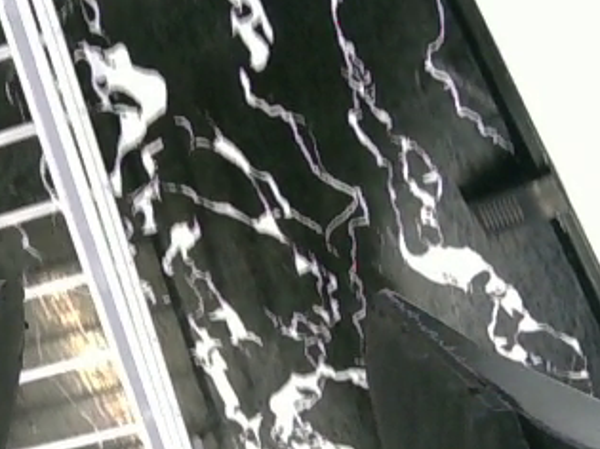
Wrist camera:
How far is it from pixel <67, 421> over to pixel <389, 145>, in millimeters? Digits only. 175
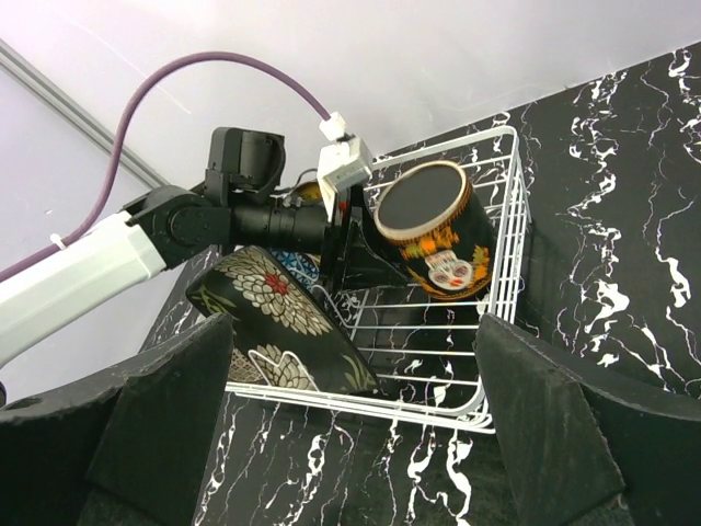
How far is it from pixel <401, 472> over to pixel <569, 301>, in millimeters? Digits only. 235
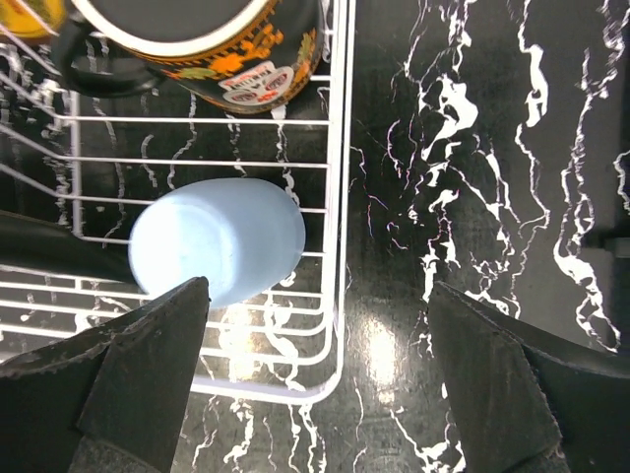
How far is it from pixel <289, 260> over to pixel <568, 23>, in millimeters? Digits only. 242
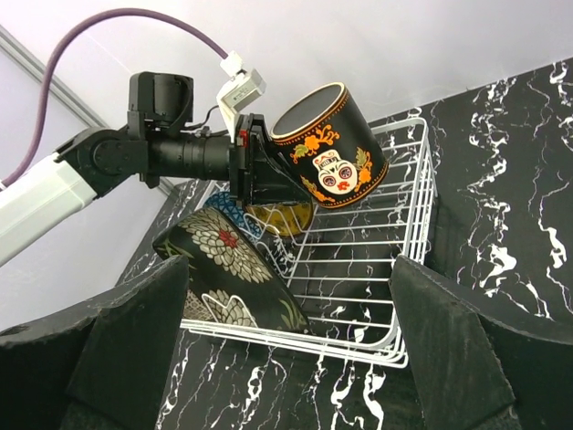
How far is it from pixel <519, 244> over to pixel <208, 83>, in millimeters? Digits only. 640
